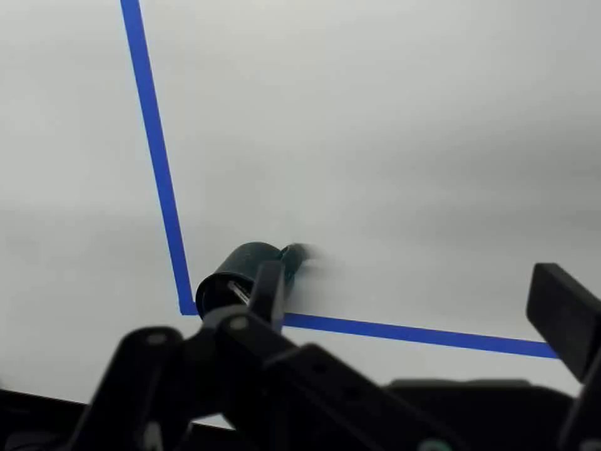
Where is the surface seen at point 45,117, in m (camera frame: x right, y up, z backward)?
(-0.337, 0.143, -0.622)

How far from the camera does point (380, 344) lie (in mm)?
629

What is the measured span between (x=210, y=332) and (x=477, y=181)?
0.443m

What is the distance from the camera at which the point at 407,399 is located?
8.9 cm

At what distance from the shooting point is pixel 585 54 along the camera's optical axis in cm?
42.0

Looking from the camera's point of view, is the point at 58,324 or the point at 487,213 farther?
the point at 58,324

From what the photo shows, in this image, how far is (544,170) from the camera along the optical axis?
18.66 inches

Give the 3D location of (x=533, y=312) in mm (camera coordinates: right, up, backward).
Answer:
(78, -29, -152)

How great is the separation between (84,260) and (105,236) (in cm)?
6.7

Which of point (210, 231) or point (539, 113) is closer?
point (539, 113)

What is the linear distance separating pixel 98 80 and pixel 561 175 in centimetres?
54.7

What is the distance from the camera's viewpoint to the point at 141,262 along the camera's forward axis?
688mm

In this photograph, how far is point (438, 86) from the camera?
0.469 m

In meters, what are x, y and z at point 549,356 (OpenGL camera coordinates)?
(0.313, -0.164, -0.566)

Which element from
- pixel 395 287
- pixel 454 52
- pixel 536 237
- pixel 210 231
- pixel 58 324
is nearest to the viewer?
pixel 454 52

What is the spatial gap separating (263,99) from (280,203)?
5.07 inches

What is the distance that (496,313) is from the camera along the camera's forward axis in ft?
1.836

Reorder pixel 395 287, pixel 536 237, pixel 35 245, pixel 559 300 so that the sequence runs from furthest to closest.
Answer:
pixel 35 245 → pixel 395 287 → pixel 536 237 → pixel 559 300

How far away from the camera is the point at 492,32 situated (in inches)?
17.10

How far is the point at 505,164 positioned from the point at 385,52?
173 mm

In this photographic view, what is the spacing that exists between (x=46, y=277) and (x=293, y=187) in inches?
18.28

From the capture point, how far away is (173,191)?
2.027 feet

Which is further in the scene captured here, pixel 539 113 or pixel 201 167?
pixel 201 167
